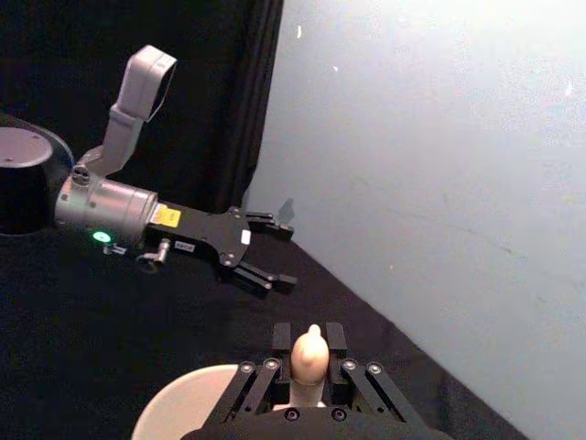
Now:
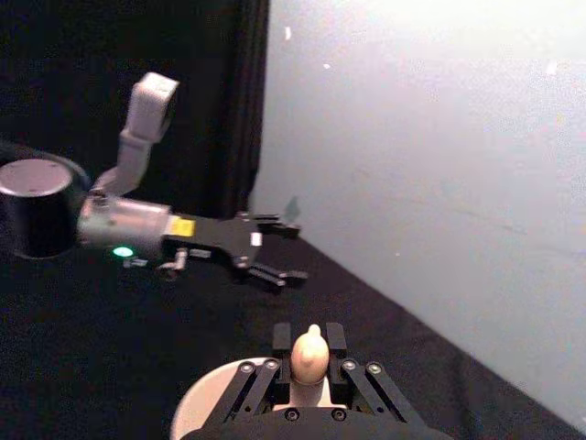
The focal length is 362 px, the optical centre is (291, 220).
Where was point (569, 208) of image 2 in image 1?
[575, 235]
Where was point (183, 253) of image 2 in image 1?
[166, 244]
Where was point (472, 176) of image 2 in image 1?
[476, 193]
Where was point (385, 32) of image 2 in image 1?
[398, 39]
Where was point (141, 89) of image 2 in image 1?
[136, 61]
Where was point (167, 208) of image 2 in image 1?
[153, 195]
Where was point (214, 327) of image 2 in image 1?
[193, 327]
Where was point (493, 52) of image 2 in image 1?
[509, 68]
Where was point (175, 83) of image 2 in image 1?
[174, 60]
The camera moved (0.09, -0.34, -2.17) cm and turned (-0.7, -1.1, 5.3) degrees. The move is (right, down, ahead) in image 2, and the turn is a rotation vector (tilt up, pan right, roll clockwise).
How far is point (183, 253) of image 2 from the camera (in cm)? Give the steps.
Same point in image 1: (166, 244)
Lens distortion: small
With the camera's turn undone = (166, 244) rotated by (0.7, 1.1, -5.3) degrees = (176, 250)
Disparity in x = 176 - 183 = -7 px, too small to triangulate
Depth by eye: about 35.3 cm
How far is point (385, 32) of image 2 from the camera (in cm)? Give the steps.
Same point in image 1: (398, 39)
Lens distortion: small
With the camera's turn undone = (398, 39) rotated by (0.7, 1.1, -5.3) degrees = (389, 23)
Disparity in y = 23 - 32 = -9 px, too small to triangulate
Depth by eye: about 59.8 cm
